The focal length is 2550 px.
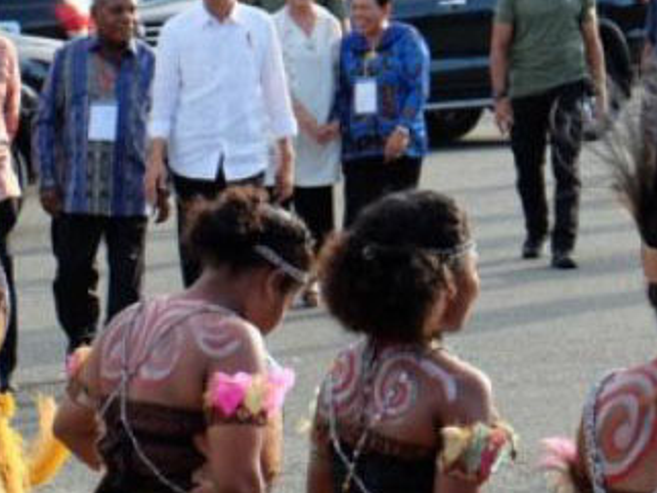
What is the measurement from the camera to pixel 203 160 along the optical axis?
1134 centimetres

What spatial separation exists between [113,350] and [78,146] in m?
5.53

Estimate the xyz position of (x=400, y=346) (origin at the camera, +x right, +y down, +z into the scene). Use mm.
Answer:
(136, 190, 4835)

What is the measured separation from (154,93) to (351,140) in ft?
4.95

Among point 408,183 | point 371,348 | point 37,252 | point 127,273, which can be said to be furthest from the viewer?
point 37,252

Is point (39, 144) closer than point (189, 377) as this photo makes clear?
No

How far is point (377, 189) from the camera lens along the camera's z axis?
12.7 meters

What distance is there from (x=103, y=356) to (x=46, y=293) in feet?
27.5

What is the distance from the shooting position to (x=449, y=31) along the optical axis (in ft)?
65.9

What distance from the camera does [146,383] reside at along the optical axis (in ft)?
16.6

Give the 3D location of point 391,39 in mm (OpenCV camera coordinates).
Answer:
(310, -1009, 12434)

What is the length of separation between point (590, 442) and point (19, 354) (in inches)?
298

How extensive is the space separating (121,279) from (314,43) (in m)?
2.36

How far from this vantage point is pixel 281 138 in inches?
453

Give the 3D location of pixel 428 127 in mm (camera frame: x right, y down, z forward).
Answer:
(822, -973, 20889)

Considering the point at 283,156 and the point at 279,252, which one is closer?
the point at 279,252

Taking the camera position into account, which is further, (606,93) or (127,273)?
(127,273)

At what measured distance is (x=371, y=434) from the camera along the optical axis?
4794 mm

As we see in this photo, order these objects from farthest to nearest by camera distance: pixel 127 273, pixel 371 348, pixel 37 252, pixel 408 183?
pixel 37 252 > pixel 408 183 > pixel 127 273 > pixel 371 348

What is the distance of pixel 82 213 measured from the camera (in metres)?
10.6

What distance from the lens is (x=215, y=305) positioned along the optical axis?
5098mm

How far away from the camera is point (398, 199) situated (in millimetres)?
4865

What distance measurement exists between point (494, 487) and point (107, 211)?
8.10 ft
